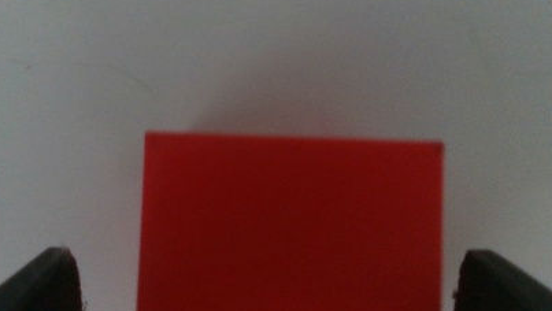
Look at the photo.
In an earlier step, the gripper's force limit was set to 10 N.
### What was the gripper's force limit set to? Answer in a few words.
10 N

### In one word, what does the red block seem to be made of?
Plastic

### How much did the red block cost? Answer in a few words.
Can't tell from the photo.

### How far from the cube at (292, 251) is the spot at (430, 170)?
2.9 centimetres.

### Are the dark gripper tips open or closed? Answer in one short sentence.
The gripper tips are open.

### depth of the spot at (340, 181)
10.9 centimetres.

